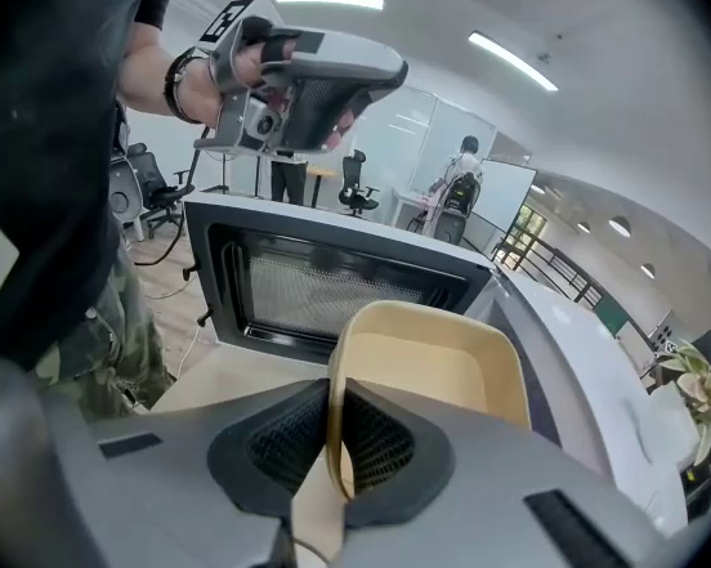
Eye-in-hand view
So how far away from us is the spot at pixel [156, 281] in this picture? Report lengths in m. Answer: I'd say 1.328 metres.
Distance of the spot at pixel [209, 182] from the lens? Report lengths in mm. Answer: I'd estimate 3113 millimetres.
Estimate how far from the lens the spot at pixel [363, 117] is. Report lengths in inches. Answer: 108.1 inches, roughly.
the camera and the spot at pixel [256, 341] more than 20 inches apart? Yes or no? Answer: no
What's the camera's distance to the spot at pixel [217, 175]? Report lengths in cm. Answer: Depth: 307.4 centimetres.
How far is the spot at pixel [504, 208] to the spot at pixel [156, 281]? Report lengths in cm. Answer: Roughly 408.5 centimetres.
